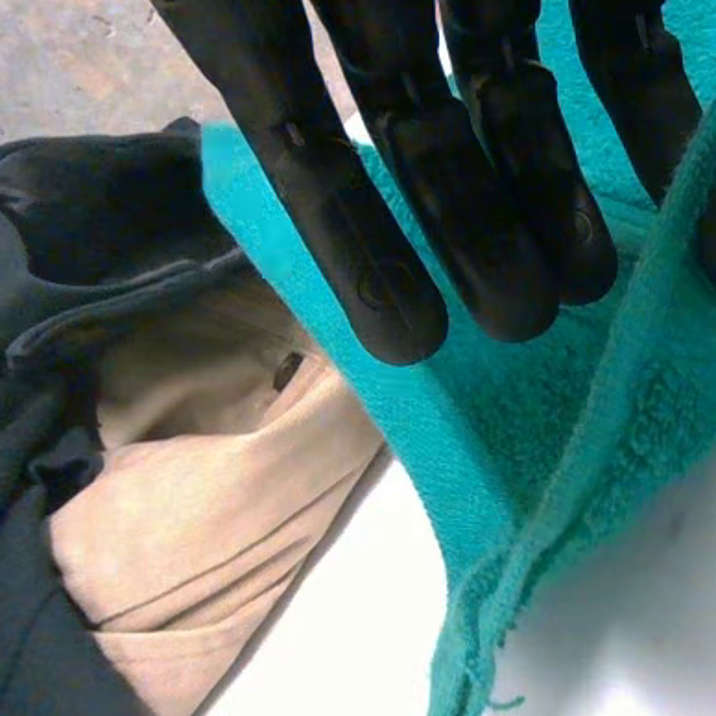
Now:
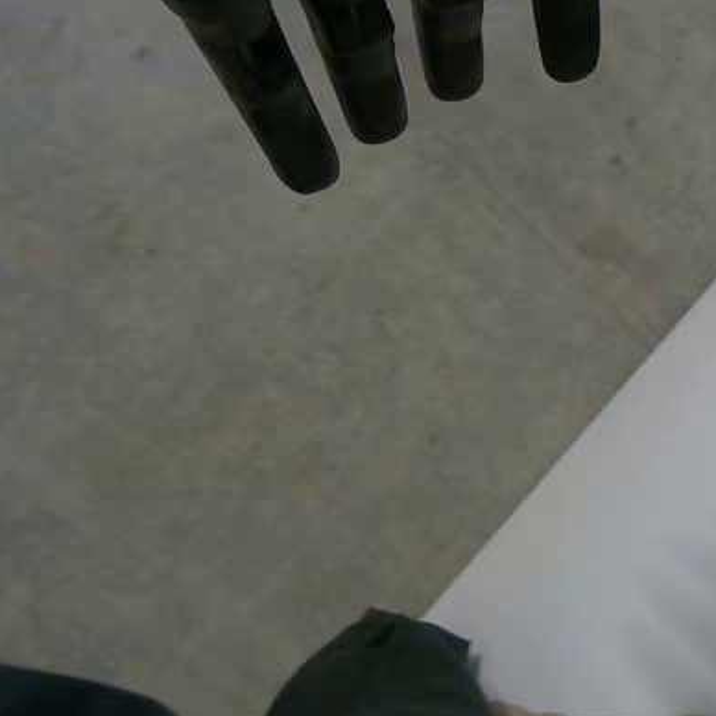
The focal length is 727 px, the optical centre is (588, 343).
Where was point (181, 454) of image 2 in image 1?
out of view
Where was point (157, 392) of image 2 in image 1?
out of view
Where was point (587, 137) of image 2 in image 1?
out of view
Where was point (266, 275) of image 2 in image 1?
out of view
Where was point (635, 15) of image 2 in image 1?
out of view
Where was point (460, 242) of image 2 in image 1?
out of view
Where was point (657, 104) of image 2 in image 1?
out of view
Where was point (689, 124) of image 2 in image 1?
out of view
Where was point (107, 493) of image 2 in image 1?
out of view
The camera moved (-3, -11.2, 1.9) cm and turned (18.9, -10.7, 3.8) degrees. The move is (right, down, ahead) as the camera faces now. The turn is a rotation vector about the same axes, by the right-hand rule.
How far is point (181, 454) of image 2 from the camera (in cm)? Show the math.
Match in image 1: out of view, so can't triangulate
Estimated depth ≈ 59.1 cm
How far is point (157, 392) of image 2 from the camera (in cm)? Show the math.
Match in image 1: out of view, so can't triangulate
Estimated depth ≈ 58.6 cm
